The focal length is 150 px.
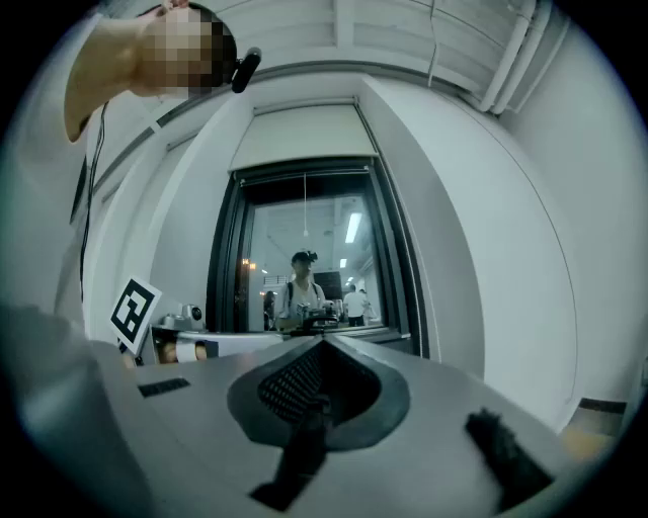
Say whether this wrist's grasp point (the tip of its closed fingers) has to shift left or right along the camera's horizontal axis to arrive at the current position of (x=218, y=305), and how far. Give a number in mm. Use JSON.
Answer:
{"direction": "left", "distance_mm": 402}

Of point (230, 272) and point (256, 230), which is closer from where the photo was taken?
point (230, 272)

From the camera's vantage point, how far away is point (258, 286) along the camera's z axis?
72.1cm

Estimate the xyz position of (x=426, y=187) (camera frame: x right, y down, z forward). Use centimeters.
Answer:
(30.2, -21.2, 38.1)

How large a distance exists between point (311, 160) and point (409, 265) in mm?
626

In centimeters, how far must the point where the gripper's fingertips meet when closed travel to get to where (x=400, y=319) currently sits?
47.1

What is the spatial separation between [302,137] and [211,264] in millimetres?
760

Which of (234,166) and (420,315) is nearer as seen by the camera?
(420,315)

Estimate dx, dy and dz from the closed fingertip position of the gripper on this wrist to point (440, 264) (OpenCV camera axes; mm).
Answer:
(326, -37, 256)

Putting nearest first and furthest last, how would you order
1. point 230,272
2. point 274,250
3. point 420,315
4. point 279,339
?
point 279,339 → point 420,315 → point 230,272 → point 274,250

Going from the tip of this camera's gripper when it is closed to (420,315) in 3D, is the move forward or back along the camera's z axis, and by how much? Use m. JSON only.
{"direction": "forward", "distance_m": 0.325}

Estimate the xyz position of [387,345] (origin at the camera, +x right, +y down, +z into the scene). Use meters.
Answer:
(0.208, 0.291, 0.452)

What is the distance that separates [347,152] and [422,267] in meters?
0.602

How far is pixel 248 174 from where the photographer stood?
651 mm

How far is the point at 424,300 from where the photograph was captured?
44.1cm

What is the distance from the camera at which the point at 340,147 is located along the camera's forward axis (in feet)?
2.116

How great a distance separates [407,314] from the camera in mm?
475

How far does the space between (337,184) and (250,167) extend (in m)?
0.443

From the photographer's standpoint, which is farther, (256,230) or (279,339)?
(256,230)

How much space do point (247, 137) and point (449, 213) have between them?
1063 millimetres

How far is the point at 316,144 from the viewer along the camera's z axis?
0.655m

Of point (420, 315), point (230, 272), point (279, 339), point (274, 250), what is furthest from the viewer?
point (274, 250)

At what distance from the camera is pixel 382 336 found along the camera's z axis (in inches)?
18.37

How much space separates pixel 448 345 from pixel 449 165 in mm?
509

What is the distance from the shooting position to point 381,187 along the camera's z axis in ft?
2.043

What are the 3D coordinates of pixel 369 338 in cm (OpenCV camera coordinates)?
(14.6, 26.6, 46.6)

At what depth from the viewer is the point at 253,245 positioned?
0.776 meters
